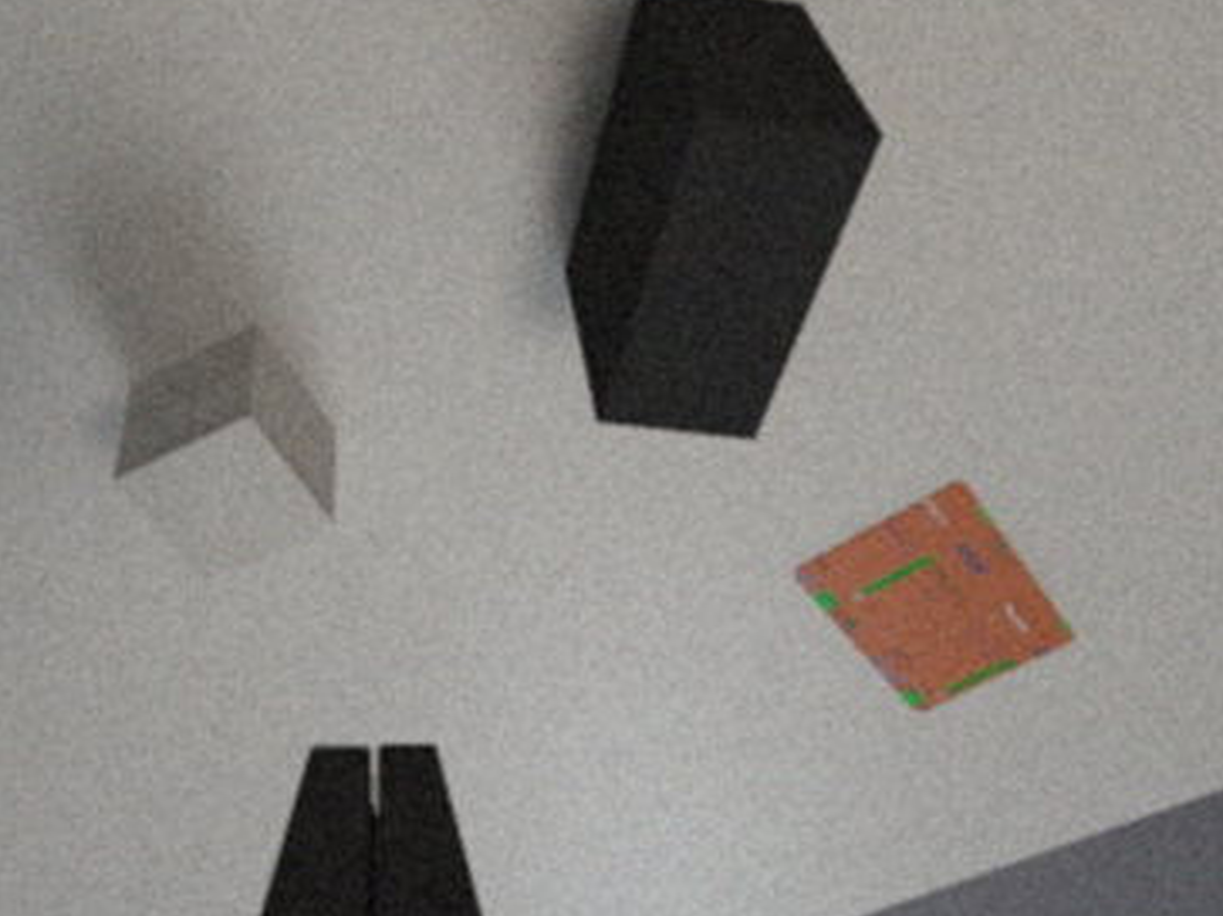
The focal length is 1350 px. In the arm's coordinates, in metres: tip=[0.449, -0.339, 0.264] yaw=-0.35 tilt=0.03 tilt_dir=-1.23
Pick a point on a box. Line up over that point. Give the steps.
Box: pixel (711, 207)
Going straight down, the gripper lands at: (363, 33)
Offset right in the picture ≈ 0.063 m
Offset up in the picture ≈ -0.008 m
Picture right, in the arm's axes = (cos(yaw), sin(yaw)) = (cos(-0.35), sin(-0.35)) = (0.939, -0.343)
Picture up, in the arm's axes = (-sin(yaw), cos(yaw)) = (0.343, 0.939)
Move = offset right × picture right + offset up × picture up = 0.063 × (0.939, -0.343) + (-0.008) × (0.343, 0.939) = (0.056, -0.029) m
Target = tip + move = (0.449, -0.339) + (0.056, -0.029) = (0.505, -0.368) m
Distance to move = √(0.056² + (-0.029)²) = 0.063 m
Lined up to begin with (within 0.02 m)? 0.063 ≥ 0.02, so no
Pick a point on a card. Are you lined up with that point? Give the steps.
Card: pixel (937, 599)
Going straight down, the gripper lands at: (363, 33)
Offset right in the picture ≈ 0.165 m
Offset up in the picture ≈ -0.174 m
Picture right, in the arm's axes = (cos(yaw), sin(yaw)) = (cos(-0.35), sin(-0.35)) = (0.939, -0.343)
Picture up, in the arm's axes = (-sin(yaw), cos(yaw)) = (0.343, 0.939)
Move = offset right × picture right + offset up × picture up = 0.165 × (0.939, -0.343) + (-0.174) × (0.343, 0.939) = (0.095, -0.220) m
Target = tip + move = (0.449, -0.339) + (0.095, -0.220) = (0.544, -0.559) m
Distance to move = √(0.095² + (-0.220)²) = 0.240 m
Lined up (within 0.02 m)? 0.240 ≥ 0.02, so no
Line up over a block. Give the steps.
Block: pixel (228, 454)
Going straight down, the gripper lands at: (363, 33)
Offset right in the picture ≈ -0.035 m
Offset up in the picture ≈ -0.080 m
Picture right, in the arm's axes = (cos(yaw), sin(yaw)) = (cos(-0.35), sin(-0.35)) = (0.939, -0.343)
Picture up, in the arm's axes = (-sin(yaw), cos(yaw)) = (0.343, 0.939)
Move = offset right × picture right + offset up × picture up = -0.035 × (0.939, -0.343) + (-0.080) × (0.343, 0.939) = (-0.060, -0.063) m
Target = tip + move = (0.449, -0.339) + (-0.060, -0.063) = (0.389, -0.402) m
Distance to move = √((-0.060)² + (-0.063)²) = 0.087 m
Lined up to begin with (within 0.02 m)? 0.087 ≥ 0.02, so no
